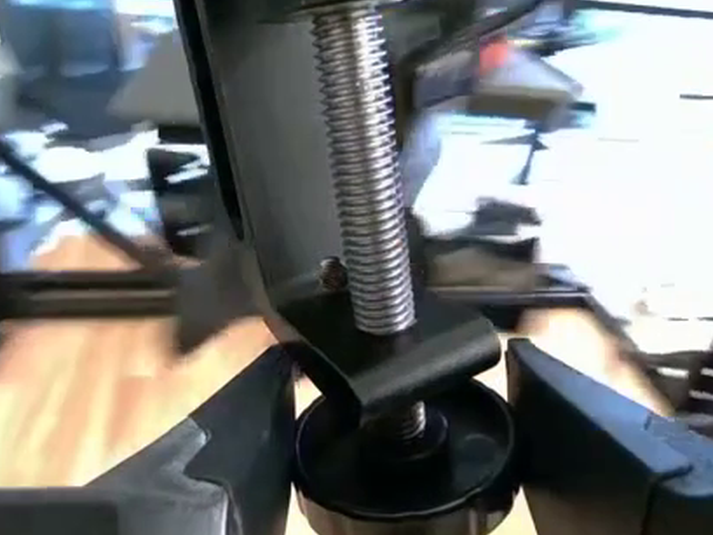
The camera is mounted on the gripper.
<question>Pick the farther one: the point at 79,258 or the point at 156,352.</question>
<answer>the point at 79,258</answer>
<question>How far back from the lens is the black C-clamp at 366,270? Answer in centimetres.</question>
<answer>8.6 cm</answer>
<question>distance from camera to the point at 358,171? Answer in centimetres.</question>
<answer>8.1 cm</answer>
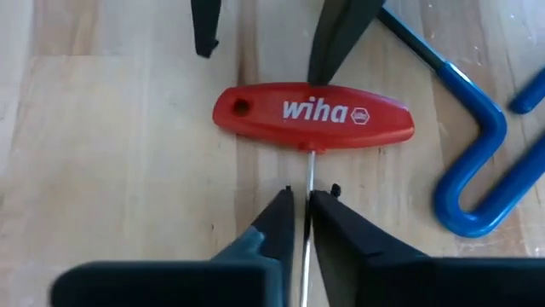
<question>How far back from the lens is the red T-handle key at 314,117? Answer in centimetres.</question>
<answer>9.2 cm</answer>
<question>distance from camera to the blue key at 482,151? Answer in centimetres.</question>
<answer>9.9 cm</answer>
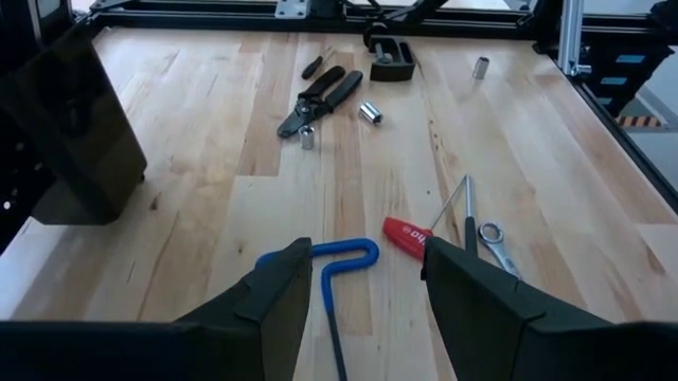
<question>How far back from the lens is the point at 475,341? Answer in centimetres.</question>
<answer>7.5 cm</answer>
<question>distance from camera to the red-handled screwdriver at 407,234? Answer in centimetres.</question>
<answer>29.7 cm</answer>
